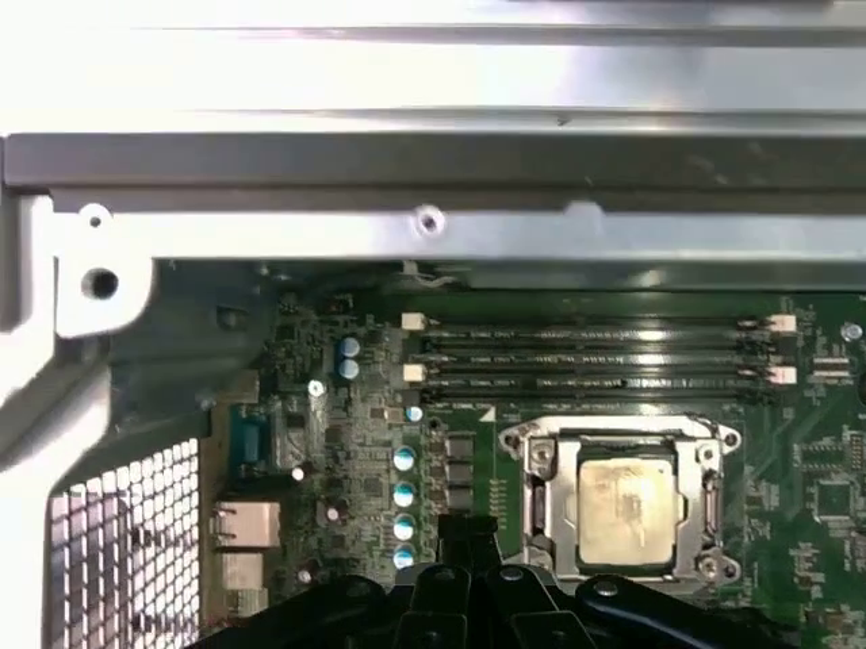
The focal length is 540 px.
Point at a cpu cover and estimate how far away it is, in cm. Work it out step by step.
Position in the image: (620, 440)
Opposite edges: (522, 505), (721, 505)
Size in pixels = 721 − 522 = 199 px
True size ≈ 8.2 cm
Distance = focal length × true size ÷ size in pixels = 540 × 8.2 ÷ 199 = 22.3 cm
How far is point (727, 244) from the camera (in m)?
0.08
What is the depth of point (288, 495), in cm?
21.2
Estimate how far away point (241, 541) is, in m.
0.20
